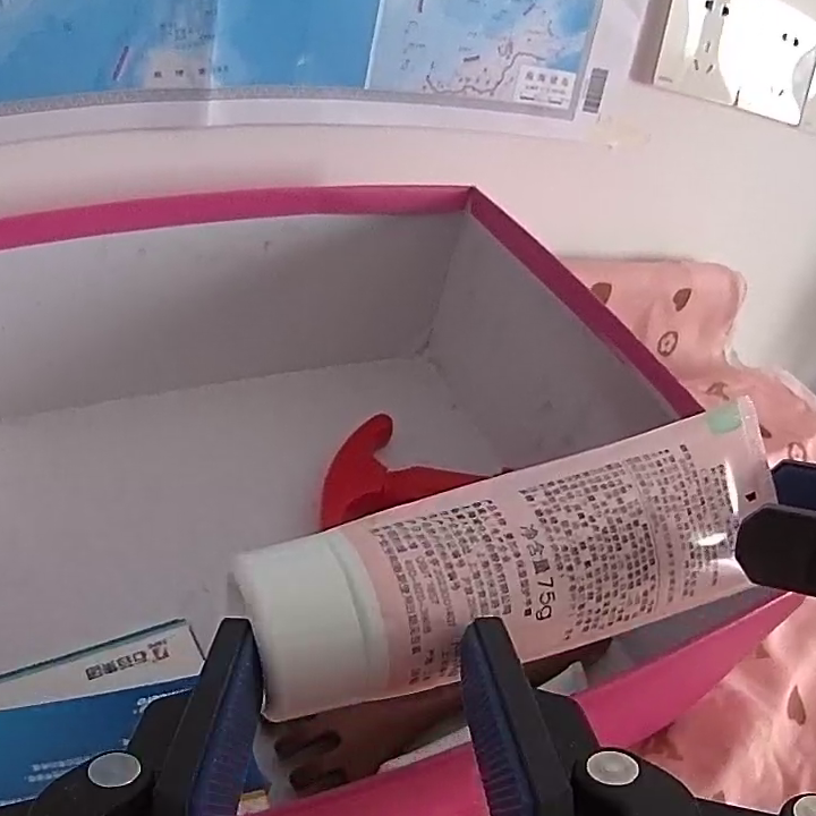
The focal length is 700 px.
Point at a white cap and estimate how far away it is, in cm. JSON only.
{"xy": [320, 661], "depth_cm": 11.5}
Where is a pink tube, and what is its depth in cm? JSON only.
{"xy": [585, 549], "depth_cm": 13.8}
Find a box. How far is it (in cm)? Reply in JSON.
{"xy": [36, 425], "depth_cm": 30.9}
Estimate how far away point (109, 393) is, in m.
0.326
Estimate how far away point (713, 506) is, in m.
0.151
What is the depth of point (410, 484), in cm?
29.5
